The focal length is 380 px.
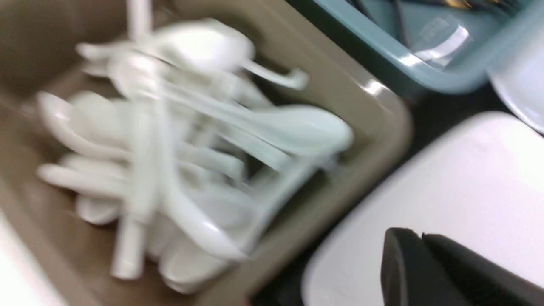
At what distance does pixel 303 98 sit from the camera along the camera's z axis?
0.306 meters

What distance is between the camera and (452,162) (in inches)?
12.36

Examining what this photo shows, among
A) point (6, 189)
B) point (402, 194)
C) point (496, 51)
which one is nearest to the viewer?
point (6, 189)

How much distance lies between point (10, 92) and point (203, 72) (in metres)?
0.182

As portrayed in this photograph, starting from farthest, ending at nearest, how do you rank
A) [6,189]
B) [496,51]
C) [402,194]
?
[402,194]
[496,51]
[6,189]

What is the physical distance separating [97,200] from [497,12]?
37.8 cm

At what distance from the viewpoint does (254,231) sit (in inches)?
10.46

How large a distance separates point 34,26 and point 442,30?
1.167ft

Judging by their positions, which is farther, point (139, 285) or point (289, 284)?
point (289, 284)

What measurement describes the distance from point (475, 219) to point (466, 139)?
0.066m

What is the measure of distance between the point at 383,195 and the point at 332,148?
0.061 meters

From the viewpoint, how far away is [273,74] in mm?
296

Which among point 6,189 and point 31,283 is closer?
point 6,189

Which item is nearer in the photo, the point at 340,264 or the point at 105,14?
the point at 340,264

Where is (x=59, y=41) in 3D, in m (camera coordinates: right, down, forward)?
(-0.185, -0.101, 0.333)

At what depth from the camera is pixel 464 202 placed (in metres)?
0.305

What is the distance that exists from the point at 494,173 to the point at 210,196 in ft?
0.748

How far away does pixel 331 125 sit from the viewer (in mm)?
283

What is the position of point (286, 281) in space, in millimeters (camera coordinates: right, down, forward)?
(10, 93, 288)

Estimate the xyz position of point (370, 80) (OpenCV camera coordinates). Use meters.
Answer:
(0.065, -0.052, 0.256)

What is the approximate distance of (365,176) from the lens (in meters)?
0.235

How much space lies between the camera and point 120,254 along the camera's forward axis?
0.776 feet

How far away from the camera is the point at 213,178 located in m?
0.269
